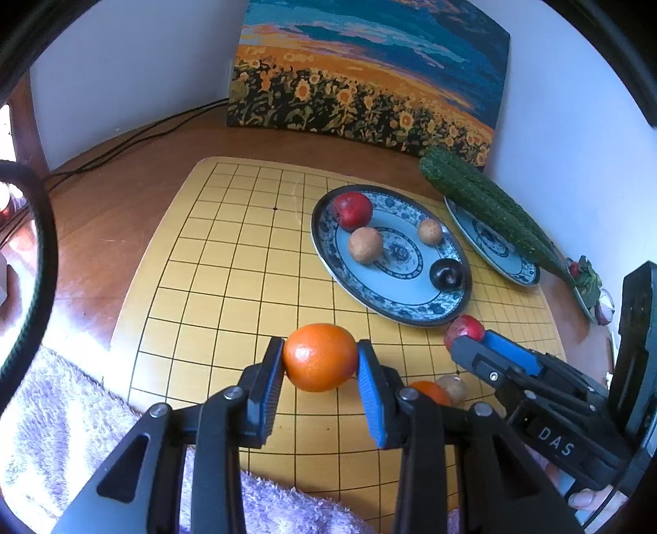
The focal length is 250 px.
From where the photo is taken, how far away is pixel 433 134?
13.90 inches

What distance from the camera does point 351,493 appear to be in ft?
0.320

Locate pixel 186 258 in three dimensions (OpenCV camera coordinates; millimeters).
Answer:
(-92, -15, 158)

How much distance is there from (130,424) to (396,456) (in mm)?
146

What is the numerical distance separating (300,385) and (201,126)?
1.191 ft

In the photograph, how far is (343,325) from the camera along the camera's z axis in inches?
6.21

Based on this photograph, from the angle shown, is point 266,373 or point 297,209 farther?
point 297,209

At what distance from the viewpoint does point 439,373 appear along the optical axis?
0.152 m

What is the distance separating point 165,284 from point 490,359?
0.206m

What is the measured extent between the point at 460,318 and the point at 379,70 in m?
0.367

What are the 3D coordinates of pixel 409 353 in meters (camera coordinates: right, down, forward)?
(0.062, 0.050, 0.156)

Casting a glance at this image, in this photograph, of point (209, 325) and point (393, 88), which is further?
point (393, 88)

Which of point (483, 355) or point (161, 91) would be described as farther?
point (161, 91)

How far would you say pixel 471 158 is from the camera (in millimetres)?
390

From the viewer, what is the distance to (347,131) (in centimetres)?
33.5

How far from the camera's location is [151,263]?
0.149 m

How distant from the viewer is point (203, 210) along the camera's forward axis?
0.616 feet

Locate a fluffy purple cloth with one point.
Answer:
(62, 419)

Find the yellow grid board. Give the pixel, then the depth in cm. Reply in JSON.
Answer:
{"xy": [230, 288], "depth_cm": 15.4}
